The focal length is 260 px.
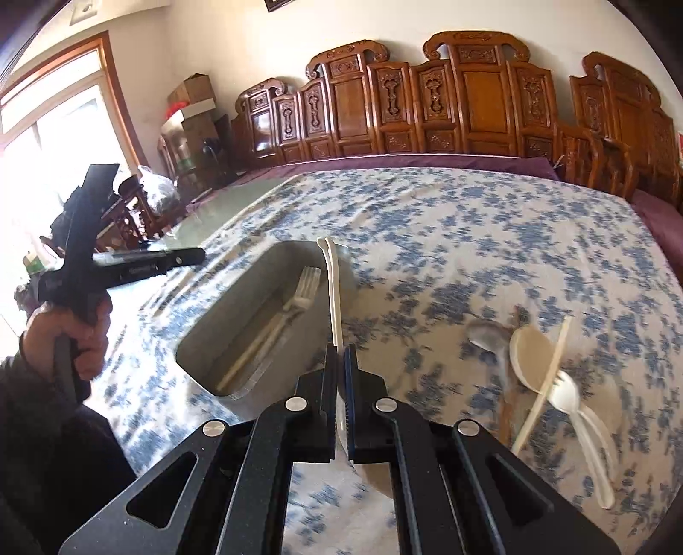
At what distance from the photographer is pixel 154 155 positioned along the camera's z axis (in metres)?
1.583

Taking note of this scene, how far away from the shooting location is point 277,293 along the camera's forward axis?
345 mm

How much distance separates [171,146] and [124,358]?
1929 mm

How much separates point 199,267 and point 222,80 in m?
1.985

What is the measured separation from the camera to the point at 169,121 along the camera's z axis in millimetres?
1413

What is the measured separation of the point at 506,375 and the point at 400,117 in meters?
1.298

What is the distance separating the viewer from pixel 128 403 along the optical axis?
0.823ft

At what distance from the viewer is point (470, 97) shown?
85.4 centimetres

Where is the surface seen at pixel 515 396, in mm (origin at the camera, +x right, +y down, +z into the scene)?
(145, 90, 169)

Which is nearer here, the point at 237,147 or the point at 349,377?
the point at 349,377

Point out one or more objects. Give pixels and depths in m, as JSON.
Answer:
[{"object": "fork", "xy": [301, 294], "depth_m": 0.320}, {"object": "white plastic utensil", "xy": [334, 290], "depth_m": 0.147}, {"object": "metal spoon", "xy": [487, 337], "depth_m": 0.220}, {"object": "chopstick", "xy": [551, 376], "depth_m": 0.154}, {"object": "beige rice paddle", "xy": [529, 359], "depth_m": 0.168}]

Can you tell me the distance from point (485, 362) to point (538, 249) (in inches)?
8.17

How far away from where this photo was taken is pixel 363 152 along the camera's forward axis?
1.289m

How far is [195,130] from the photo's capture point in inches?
59.27

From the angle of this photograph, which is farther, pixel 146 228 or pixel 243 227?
pixel 146 228

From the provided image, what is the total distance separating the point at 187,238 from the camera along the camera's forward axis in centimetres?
65.9

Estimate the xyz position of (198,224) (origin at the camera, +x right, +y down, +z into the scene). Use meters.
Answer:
(-0.444, -0.198, 0.723)

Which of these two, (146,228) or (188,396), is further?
(146,228)
